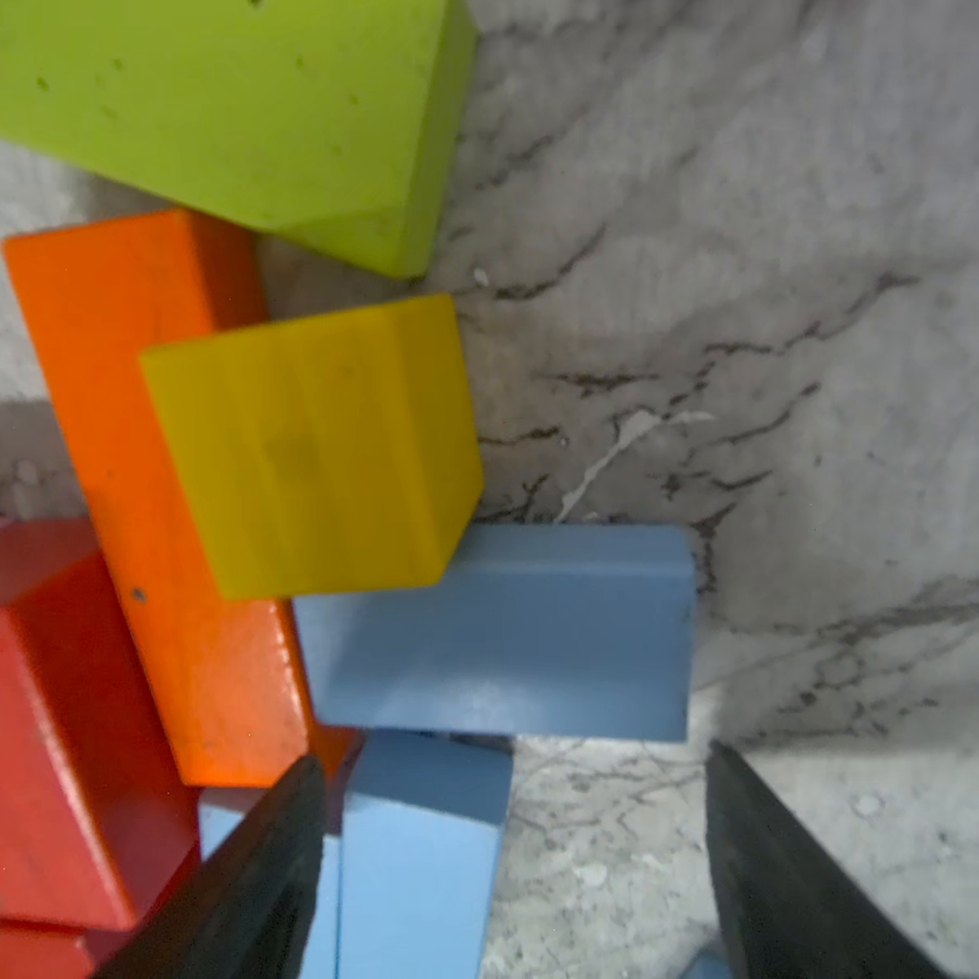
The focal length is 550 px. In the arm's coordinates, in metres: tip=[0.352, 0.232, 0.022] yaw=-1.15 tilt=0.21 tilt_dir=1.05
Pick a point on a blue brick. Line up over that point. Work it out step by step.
Blue brick: pixel (425, 847)
Where the gripper would land: (529, 740)
Error right in the image ≈ -0.016 m
Error up in the image ≈ -0.011 m
Image right, in the arm's axes = (cos(yaw), sin(yaw)) = (cos(-1.15), sin(-1.15)) = (0.408, -0.913)
Image up, in the arm's axes = (-sin(yaw), cos(yaw)) = (0.913, 0.408)
Move = error right × image right + error up × image up = -0.016 × (0.408, -0.913) + (-0.011) × (0.913, 0.408) = (-0.017, 0.010) m
Goal = tip + move = (0.352, 0.232) + (-0.017, 0.010) = (0.335, 0.242) m
Distance to move = √((-0.017)² + 0.010²) = 0.01972 m
Lined up before the move (within 0.02 m)? 0.01972 < 0.02, so yes
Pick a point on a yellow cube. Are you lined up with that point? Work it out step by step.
Yellow cube: pixel (315, 449)
Where the gripper would land: (529, 740)
Error right in the image ≈ -0.020 m
Error up in the image ≈ 0.061 m
Image right, in the arm's axes = (cos(yaw), sin(yaw)) = (cos(-1.15), sin(-1.15)) = (0.408, -0.913)
Image up, in the arm's axes = (-sin(yaw), cos(yaw)) = (0.913, 0.408)
Move = error right × image right + error up × image up = -0.020 × (0.408, -0.913) + 0.061 × (0.913, 0.408) = (0.048, 0.043) m
Goal = tip + move = (0.352, 0.232) + (0.048, 0.043) = (0.400, 0.275) m
Distance to move = √(0.048² + 0.043²) = 0.064 m
Lined up (within 0.02 m)? 0.064 ≥ 0.02, so no
